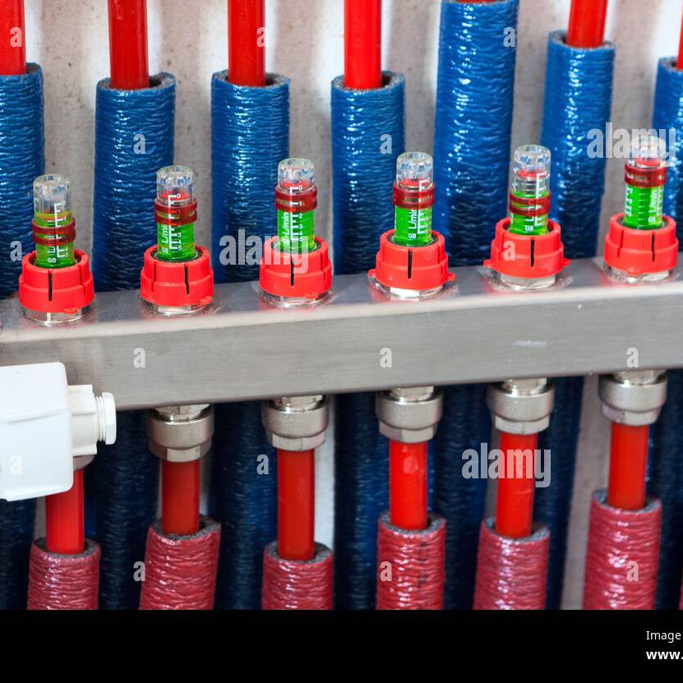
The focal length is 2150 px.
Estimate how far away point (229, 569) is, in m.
1.031
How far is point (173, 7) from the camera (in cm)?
95.8
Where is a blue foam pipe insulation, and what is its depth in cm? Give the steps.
Location: (468, 234)
Endpoints: (455, 606), (481, 3)
Apparent size = sqrt((481 - 455)^2 + (606 - 3)^2) = 604 px
True size ≈ 27.2 cm
Distance from the camera = focal length * true size / apparent size = 2150 * 27.2 / 604 = 96.8 cm
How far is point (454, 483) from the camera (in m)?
1.029
